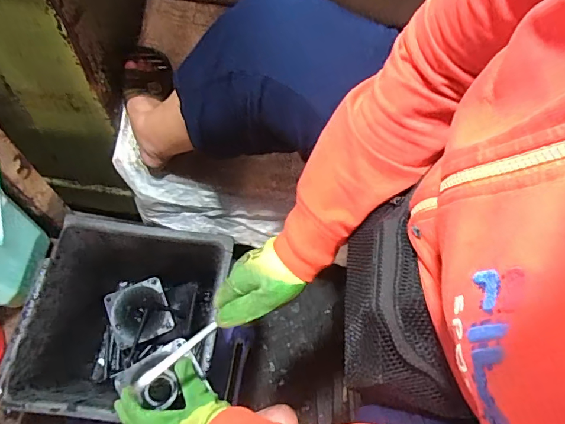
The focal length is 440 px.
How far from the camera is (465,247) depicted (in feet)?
0.723

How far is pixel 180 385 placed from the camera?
1.553 ft

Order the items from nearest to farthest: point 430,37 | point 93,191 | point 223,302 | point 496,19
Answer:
point 496,19 < point 430,37 < point 223,302 < point 93,191

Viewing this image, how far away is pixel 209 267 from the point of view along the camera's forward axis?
0.878 m

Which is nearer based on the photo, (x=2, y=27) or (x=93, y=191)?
(x=2, y=27)

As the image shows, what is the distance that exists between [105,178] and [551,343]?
97.5 centimetres

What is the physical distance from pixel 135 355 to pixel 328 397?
48.3 centimetres

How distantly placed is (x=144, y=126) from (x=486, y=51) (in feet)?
1.915

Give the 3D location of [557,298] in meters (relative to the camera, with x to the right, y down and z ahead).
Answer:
(0.103, 0.032, 0.163)

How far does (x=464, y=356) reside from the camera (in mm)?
207

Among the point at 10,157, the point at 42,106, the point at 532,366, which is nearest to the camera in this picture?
the point at 532,366

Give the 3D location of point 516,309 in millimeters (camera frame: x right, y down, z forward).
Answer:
(96, 40, 178)

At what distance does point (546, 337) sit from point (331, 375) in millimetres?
913

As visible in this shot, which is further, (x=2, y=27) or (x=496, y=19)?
(x=2, y=27)

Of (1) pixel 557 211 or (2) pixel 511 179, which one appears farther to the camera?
(2) pixel 511 179

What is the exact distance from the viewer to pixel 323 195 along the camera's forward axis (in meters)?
0.409

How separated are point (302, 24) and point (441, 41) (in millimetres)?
175

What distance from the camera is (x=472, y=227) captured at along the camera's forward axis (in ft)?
0.719

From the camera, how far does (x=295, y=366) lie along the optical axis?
3.288 ft

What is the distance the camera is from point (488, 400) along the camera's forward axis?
184mm

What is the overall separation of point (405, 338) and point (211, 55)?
0.379m

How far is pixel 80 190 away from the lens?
1.032 m

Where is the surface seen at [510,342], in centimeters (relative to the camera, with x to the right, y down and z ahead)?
(9.0, 5.1, 17.2)
